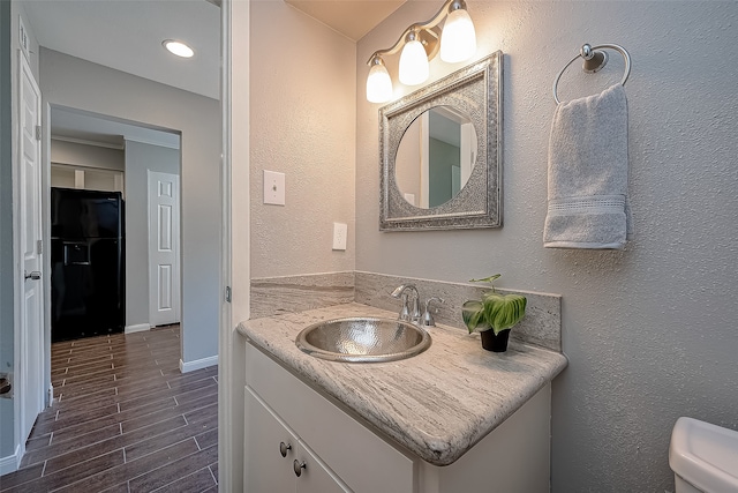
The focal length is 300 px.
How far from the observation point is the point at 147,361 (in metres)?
2.70

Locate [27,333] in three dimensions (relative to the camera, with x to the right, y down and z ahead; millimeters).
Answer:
(-1777, 450, 1582)

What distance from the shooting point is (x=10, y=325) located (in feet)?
4.53

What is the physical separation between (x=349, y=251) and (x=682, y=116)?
1.15m

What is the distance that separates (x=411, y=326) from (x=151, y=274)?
3.86 metres

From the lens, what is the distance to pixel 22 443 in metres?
1.51

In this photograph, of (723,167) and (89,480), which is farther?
(89,480)

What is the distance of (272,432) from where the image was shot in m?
0.91

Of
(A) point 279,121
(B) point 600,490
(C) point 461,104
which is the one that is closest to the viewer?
(B) point 600,490

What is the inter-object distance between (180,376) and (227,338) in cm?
179

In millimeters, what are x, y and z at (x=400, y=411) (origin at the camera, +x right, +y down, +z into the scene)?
(55, 286, 528)

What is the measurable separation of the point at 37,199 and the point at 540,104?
2.64 m

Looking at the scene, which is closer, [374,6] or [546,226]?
[546,226]

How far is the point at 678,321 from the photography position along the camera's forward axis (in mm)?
648

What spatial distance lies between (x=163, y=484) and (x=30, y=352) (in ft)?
3.51

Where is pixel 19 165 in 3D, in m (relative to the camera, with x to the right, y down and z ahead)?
(-1.65, -0.38, 1.44)

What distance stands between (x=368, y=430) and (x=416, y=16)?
1.38m

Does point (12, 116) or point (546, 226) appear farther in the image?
point (12, 116)

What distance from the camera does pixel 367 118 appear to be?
1401 millimetres

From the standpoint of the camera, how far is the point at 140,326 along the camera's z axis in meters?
3.57

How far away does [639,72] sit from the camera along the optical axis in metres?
0.70

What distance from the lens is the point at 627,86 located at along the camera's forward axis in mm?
710

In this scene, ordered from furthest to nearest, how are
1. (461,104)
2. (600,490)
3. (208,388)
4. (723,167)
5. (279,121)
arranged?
(208,388) → (279,121) → (461,104) → (600,490) → (723,167)
